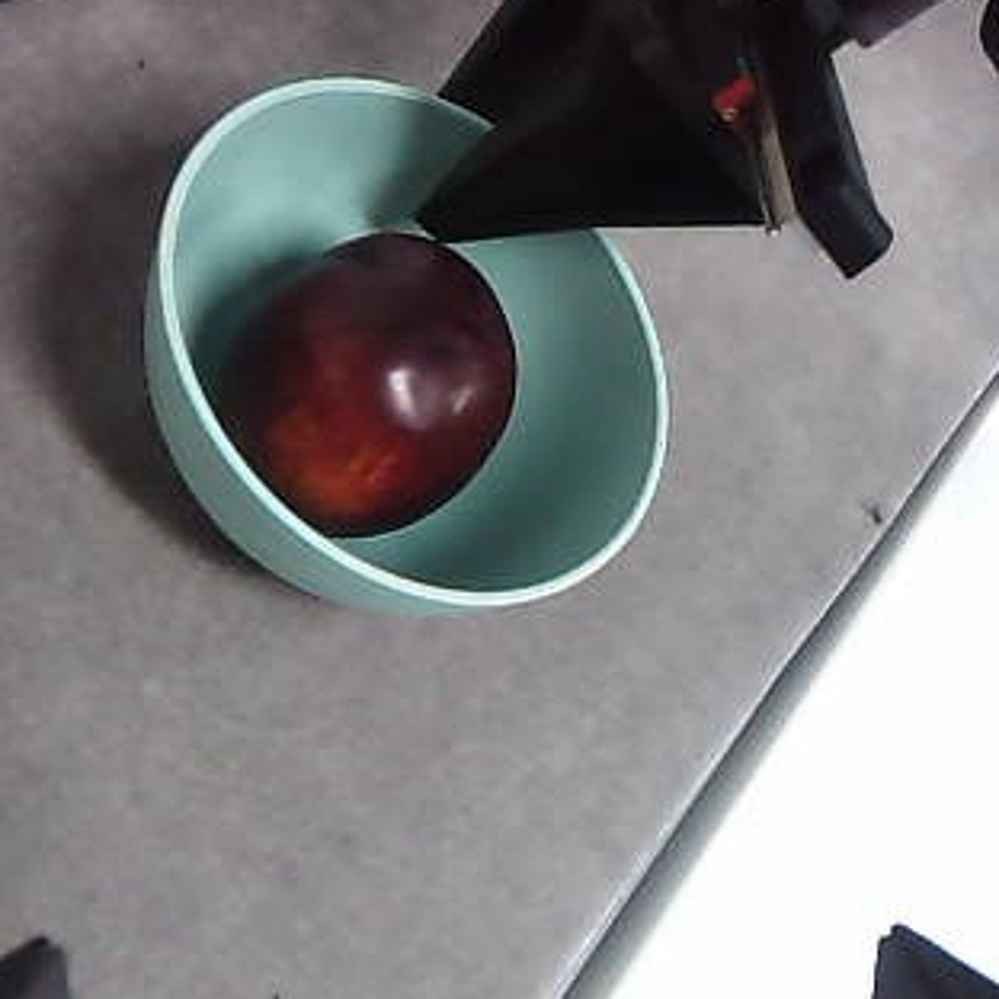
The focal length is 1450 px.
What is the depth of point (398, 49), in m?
0.399
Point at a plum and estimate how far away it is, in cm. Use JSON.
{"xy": [373, 382], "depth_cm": 29.6}
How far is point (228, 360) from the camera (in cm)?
32.0
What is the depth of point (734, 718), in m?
0.387
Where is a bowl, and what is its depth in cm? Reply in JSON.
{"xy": [561, 481], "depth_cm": 34.1}
